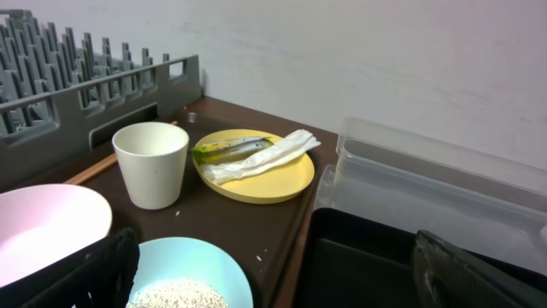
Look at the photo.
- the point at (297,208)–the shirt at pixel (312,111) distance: No shirt in this image
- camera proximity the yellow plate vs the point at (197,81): The yellow plate
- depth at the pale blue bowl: 250mm
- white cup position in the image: (151,162)
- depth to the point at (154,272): 236mm
